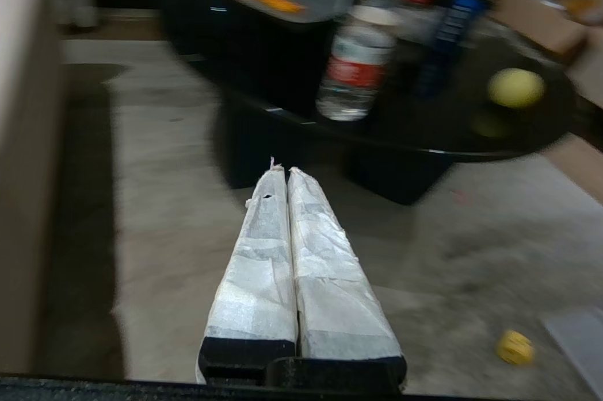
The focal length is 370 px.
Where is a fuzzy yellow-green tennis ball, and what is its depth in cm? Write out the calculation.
Position in the image: (516, 84)
Opposite edges: (516, 68), (516, 108)
Size in the image = 108 - 68 = 40 px
Actual size ~ 6.8 cm
Depth = focal length * actual size / size in the image = 370 * 6.8 / 40 = 62.9 cm
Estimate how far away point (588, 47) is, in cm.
155.7
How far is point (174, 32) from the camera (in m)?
0.69
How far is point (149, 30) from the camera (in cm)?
159.2
